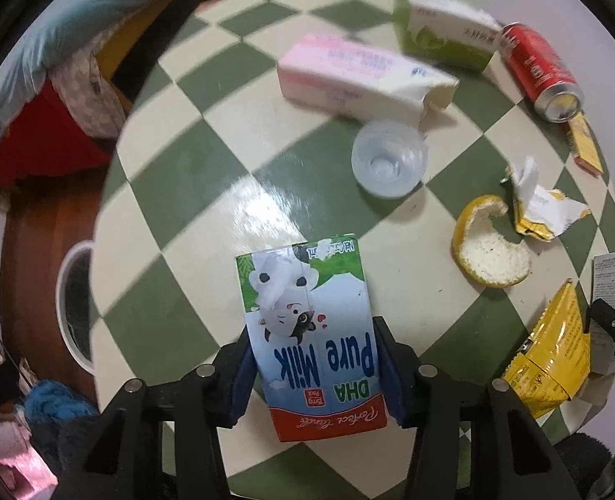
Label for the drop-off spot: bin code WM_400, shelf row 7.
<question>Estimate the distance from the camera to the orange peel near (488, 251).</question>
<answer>15.1 centimetres.</answer>
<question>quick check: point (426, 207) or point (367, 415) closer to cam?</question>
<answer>Point (367, 415).</answer>
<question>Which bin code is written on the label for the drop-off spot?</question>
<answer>WM_400</answer>
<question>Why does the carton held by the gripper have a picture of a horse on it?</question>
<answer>The animal pictured on it is actually a black and white cow, not a horse.</answer>
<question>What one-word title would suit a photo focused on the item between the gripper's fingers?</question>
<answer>Milk</answer>
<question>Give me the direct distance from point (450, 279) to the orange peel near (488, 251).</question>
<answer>3.7 centimetres.</answer>
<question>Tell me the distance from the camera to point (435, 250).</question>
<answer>16.2 centimetres.</answer>
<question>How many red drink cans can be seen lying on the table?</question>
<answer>There is one red can, near the top right corner.</answer>
